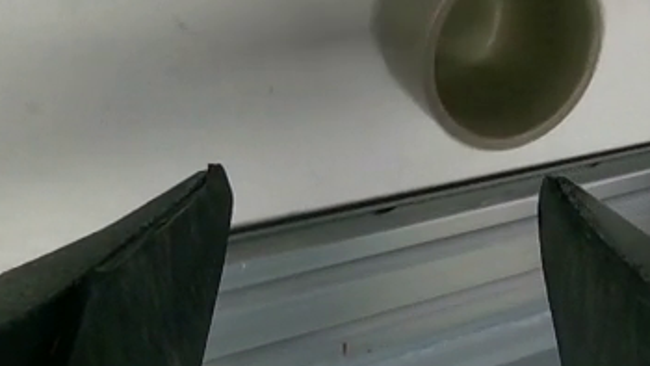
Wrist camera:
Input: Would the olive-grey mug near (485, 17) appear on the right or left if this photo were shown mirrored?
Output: left
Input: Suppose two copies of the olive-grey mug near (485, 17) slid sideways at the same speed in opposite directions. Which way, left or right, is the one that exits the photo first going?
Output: right
